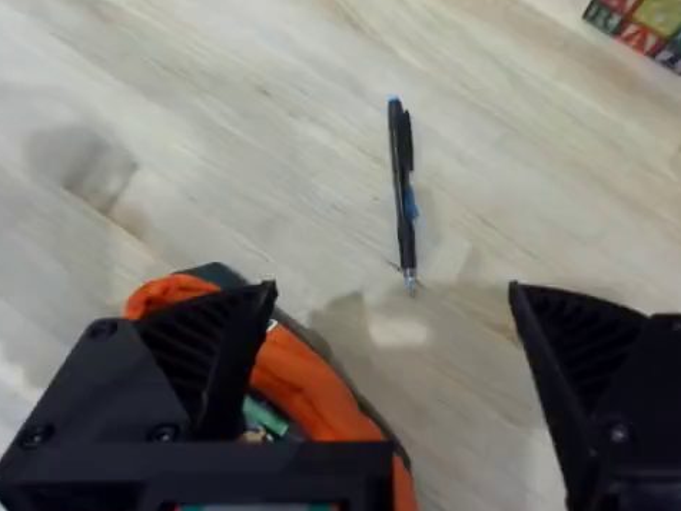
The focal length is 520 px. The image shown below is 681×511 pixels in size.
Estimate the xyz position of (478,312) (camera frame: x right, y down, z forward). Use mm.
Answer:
(100, 41, 371)

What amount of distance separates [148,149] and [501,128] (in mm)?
269

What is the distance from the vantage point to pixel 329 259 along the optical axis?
387 millimetres

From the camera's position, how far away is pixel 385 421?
0.370 meters

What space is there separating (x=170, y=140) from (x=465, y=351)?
27.2 centimetres

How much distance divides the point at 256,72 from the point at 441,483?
333mm

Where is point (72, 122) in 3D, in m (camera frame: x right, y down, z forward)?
(-0.206, -0.103, 0.422)

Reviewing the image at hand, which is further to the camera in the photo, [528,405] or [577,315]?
[528,405]

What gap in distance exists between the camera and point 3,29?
438 mm

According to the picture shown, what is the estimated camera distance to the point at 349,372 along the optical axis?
0.377 meters

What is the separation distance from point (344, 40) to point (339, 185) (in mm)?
115

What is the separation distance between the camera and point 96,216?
1.347 ft

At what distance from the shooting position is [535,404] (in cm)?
36.0

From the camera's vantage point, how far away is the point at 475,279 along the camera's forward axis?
37.4 centimetres

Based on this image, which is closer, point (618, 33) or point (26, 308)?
point (618, 33)

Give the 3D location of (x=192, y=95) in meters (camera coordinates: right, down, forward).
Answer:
(-0.113, -0.124, 0.414)

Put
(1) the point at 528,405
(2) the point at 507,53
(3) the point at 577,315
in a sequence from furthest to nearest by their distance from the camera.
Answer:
1. (2) the point at 507,53
2. (1) the point at 528,405
3. (3) the point at 577,315

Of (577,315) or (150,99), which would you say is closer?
(577,315)

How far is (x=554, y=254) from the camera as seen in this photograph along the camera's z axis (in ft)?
1.214

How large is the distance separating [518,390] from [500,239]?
0.355ft

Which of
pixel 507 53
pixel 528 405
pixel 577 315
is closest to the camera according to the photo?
pixel 577 315

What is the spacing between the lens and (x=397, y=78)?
0.399 m

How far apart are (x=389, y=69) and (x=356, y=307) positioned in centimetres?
18.4
